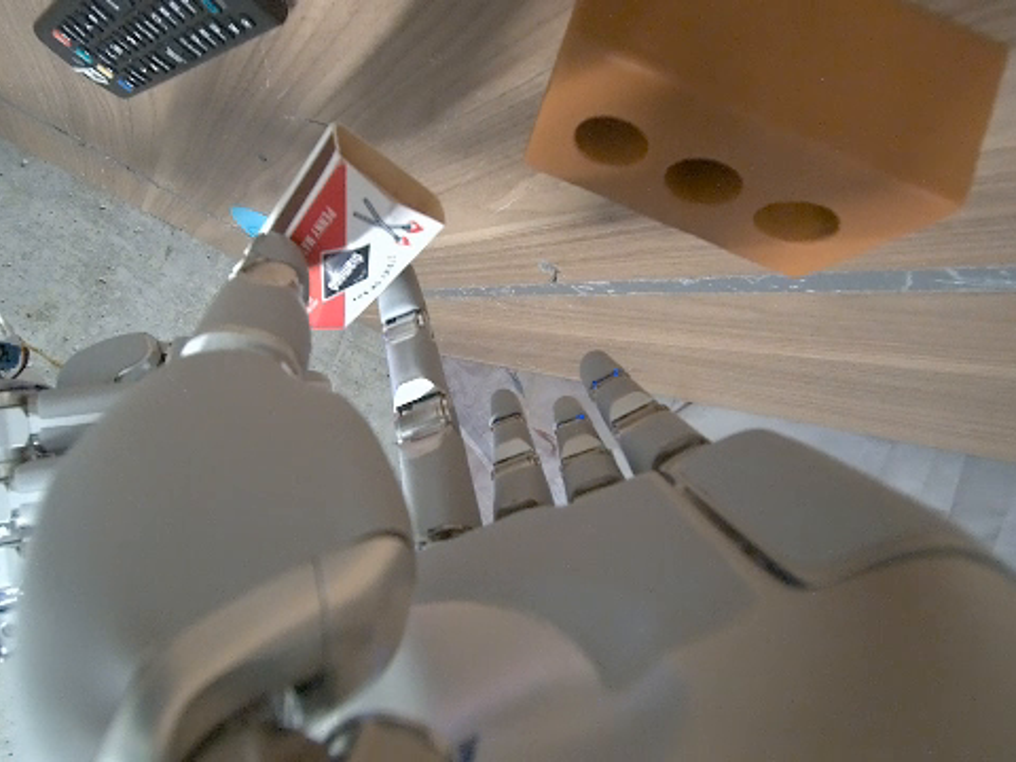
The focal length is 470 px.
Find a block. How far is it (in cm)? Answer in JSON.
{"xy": [773, 119], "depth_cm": 10.8}
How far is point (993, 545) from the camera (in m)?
0.330
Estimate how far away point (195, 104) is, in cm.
30.5
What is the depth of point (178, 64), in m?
0.222
